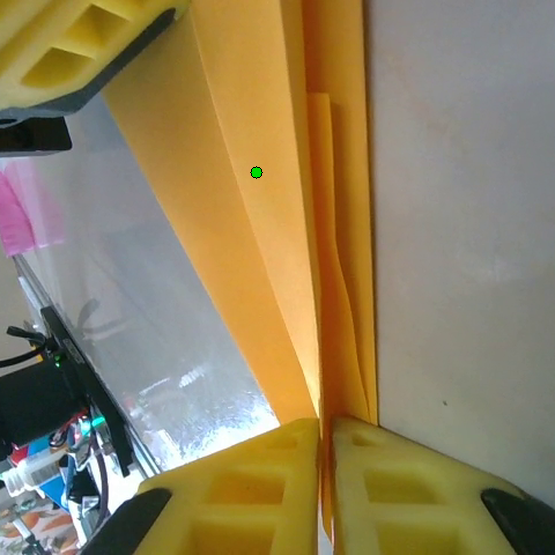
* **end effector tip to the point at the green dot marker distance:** 5.6 centimeters
